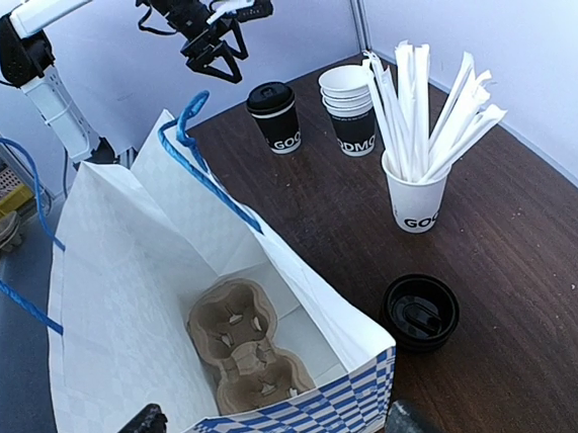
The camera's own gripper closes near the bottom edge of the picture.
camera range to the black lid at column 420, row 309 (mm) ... 362
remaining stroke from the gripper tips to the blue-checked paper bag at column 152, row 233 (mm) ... 270
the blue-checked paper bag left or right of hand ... left
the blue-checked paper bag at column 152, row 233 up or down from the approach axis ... down
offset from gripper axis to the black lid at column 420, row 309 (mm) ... right 167 / down 129
